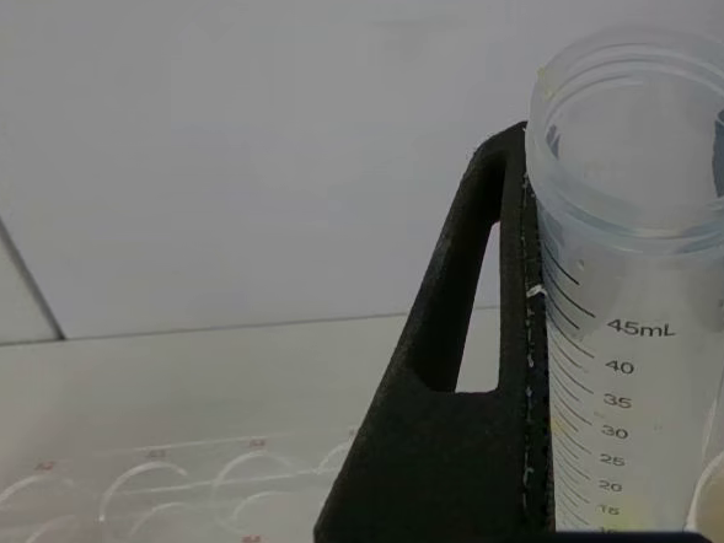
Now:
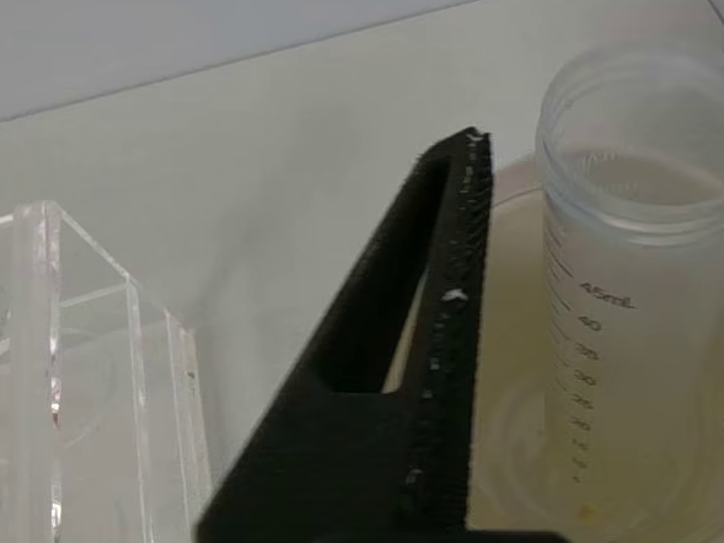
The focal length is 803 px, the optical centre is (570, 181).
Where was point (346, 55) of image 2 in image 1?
hidden
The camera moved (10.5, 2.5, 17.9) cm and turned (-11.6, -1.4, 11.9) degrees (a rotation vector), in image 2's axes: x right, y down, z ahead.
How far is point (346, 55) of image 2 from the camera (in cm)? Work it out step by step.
In image 1: hidden, so can't triangulate
Estimated depth ≈ 29.0 cm
